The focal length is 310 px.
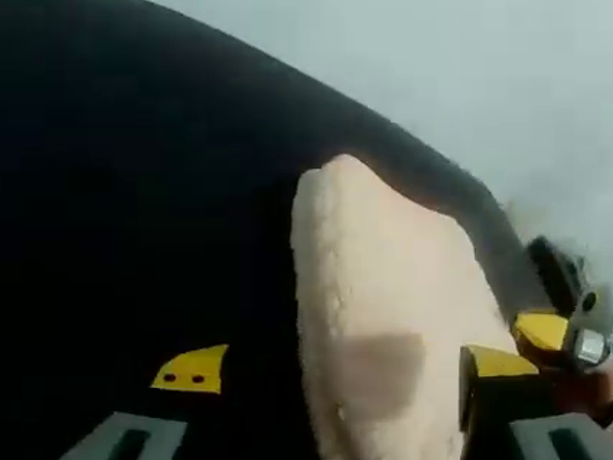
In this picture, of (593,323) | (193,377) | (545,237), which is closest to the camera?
(193,377)

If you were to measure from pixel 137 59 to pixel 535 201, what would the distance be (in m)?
1.120

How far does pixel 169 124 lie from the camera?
0.162 metres

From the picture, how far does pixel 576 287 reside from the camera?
1.008m

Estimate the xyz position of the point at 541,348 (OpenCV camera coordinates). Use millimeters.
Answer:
(179, 98, 173)

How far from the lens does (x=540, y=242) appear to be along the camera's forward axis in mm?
1095

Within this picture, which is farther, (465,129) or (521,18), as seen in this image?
(465,129)

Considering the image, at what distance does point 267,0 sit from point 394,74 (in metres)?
0.225

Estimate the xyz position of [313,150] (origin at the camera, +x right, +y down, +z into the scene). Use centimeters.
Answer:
(0.5, -6.3, 23.9)

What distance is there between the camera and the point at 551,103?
1.538 ft

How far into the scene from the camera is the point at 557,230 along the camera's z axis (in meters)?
1.091

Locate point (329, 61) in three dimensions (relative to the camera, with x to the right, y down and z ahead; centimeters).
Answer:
(2.6, -23.7, 38.3)

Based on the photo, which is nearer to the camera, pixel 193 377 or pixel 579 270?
pixel 193 377

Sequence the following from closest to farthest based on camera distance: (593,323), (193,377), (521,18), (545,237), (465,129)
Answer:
(193,377), (593,323), (521,18), (465,129), (545,237)

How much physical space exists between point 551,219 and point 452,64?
1.010m

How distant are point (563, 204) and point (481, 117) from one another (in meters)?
0.767

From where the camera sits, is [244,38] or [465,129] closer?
[244,38]

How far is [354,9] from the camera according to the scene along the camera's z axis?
0.316m

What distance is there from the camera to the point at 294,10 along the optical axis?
310 millimetres

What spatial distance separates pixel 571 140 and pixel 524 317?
753mm

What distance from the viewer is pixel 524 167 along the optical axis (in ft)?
2.186

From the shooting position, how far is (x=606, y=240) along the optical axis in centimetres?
128.3

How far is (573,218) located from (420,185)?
4.211 ft
